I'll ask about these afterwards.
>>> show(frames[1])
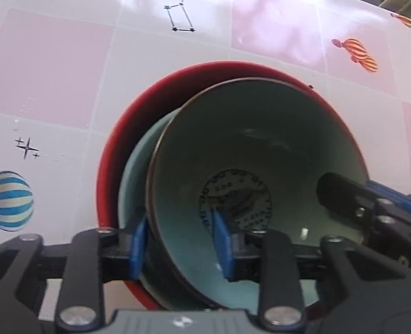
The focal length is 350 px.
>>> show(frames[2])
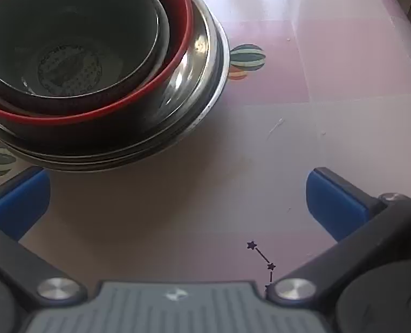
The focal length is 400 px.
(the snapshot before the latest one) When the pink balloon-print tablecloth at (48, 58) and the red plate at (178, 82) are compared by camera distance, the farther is the pink balloon-print tablecloth.
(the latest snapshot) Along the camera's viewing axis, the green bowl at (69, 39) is 27.9 cm out.
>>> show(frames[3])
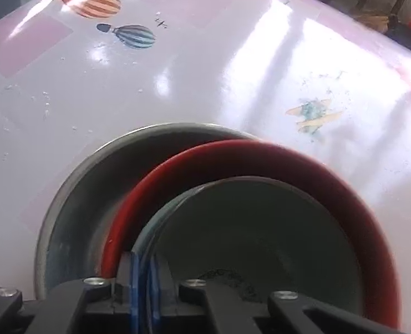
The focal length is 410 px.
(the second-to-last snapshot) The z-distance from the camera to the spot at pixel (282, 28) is 36.8 cm.
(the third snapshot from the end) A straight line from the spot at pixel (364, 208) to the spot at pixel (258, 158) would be 6.1 cm long.
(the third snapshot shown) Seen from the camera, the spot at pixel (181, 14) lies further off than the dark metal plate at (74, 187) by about 24.1 cm.
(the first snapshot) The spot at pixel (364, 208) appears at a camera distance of 14.7 cm.
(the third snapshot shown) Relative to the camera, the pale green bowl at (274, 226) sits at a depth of 21.9 cm.
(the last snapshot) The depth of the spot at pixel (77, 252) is 25.5 cm.
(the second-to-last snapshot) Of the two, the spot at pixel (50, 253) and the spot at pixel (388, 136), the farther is the spot at pixel (388, 136).
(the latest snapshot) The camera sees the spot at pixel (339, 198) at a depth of 21.8 cm.
